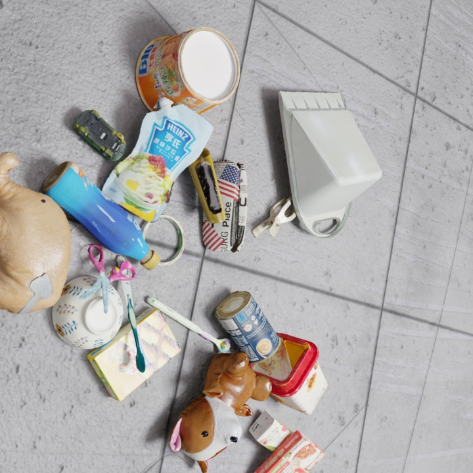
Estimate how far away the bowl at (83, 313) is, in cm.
92.4
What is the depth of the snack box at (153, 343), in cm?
98.0
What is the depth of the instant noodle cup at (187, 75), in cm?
99.1
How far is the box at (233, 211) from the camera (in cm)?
106.5
